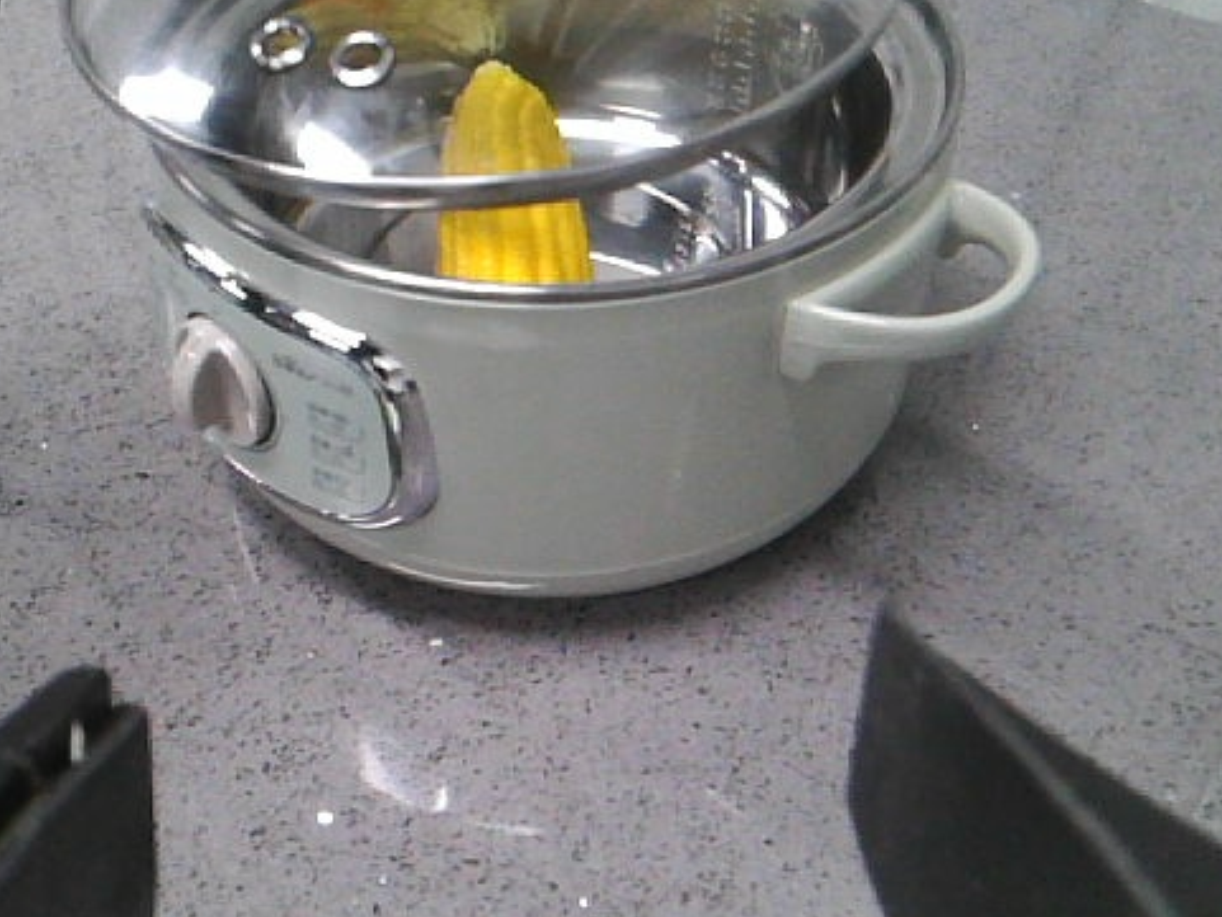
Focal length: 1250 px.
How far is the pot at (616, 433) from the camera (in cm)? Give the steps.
True size: about 23.0 cm
Edges: (160, 295), (958, 71)
Apparent size = sqrt((958 - 160)^2 + (295 - 71)^2) = 829 px
Depth = focal length * true size / apparent size = 1250 * 23.0 / 829 = 34.7 cm
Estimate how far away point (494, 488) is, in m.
0.334
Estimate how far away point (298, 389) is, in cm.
32.6
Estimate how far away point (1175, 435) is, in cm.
43.3
